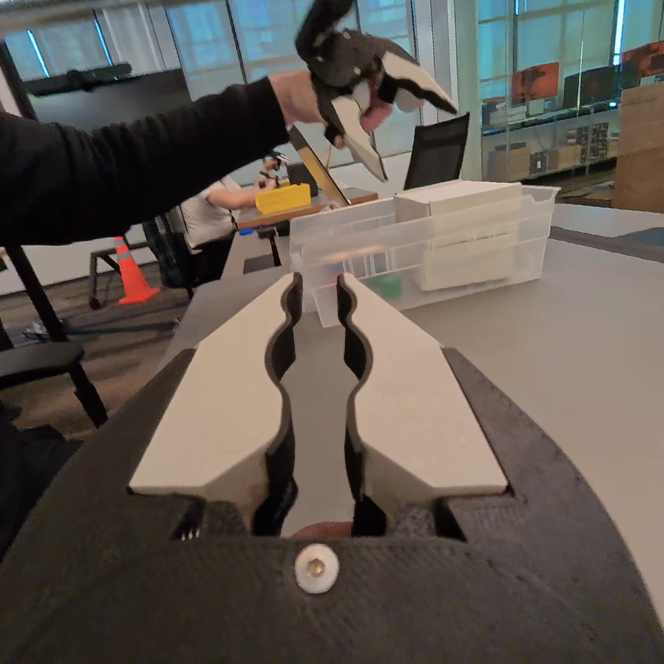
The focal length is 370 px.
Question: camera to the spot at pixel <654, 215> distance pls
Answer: Estimated at 0.582 metres.

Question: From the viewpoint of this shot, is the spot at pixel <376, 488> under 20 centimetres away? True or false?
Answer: True.

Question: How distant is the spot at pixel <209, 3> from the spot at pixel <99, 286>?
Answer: Roughly 3.515 metres.

